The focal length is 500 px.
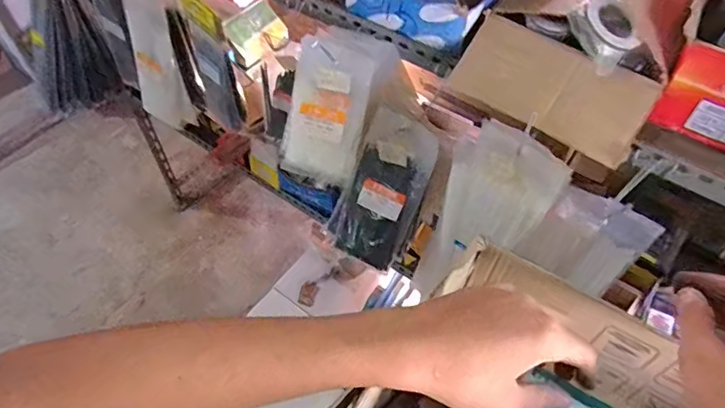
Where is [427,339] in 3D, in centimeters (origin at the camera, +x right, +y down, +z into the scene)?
(4.1, 8.6, 31.8)

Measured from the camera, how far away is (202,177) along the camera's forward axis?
70.81 inches

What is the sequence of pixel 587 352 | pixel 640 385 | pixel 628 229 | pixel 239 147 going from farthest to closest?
pixel 239 147 > pixel 628 229 > pixel 640 385 > pixel 587 352

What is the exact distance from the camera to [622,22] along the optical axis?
1.737ft

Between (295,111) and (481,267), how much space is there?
1.049 ft

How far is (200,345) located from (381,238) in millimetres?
411

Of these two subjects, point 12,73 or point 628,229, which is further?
point 12,73

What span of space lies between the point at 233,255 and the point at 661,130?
54.80 inches

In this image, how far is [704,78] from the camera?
51.5cm

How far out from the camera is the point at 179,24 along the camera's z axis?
0.84 meters

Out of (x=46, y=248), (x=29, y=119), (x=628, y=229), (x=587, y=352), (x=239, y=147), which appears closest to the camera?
(x=587, y=352)

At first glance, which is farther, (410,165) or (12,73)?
(12,73)

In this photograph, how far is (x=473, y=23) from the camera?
0.60 metres

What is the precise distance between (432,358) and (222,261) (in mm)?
1471

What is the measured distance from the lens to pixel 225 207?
5.953 ft

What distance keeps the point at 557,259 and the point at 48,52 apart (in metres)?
1.11

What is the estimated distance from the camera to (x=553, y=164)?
524 mm

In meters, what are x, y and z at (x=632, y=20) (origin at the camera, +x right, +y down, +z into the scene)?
(0.287, -0.196, 0.532)

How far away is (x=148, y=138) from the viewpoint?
159.7 centimetres

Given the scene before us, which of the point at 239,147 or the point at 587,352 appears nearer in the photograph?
the point at 587,352

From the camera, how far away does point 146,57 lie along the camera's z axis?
91.2 centimetres

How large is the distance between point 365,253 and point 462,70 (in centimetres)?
27.9

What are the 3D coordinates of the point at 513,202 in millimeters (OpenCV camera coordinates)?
(174, -1, 577)
